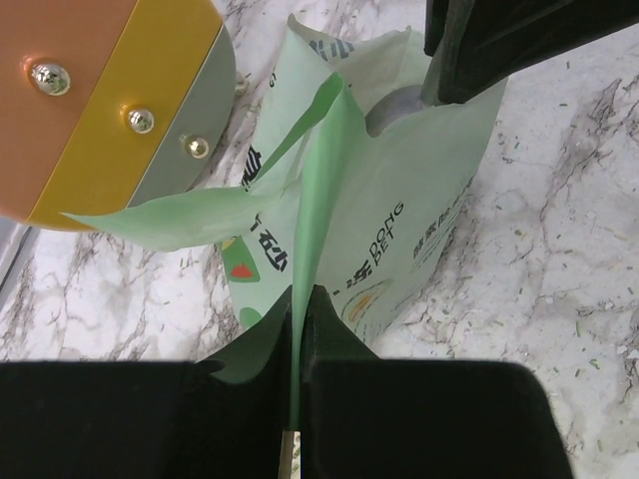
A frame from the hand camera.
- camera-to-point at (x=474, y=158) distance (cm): 21.8
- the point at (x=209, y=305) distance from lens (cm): 44.5
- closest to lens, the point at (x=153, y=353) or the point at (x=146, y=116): point at (x=146, y=116)
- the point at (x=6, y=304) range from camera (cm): 53.7
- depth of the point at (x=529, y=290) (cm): 35.1
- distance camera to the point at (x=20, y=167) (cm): 26.5
